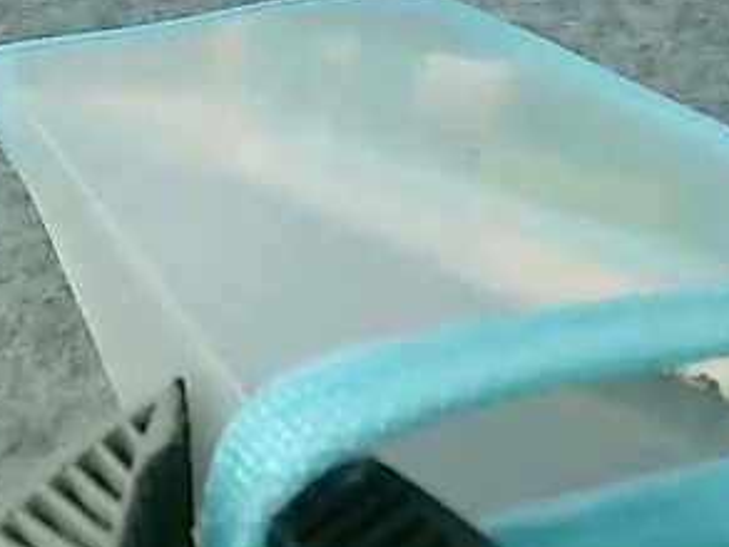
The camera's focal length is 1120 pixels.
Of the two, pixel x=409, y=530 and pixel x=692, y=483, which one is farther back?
Pixel x=692, y=483.

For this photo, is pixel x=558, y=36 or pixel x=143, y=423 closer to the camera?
Pixel x=143, y=423.

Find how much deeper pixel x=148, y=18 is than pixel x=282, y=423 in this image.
210 millimetres.

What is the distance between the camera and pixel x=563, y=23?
312 millimetres.

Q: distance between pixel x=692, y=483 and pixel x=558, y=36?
195 millimetres.

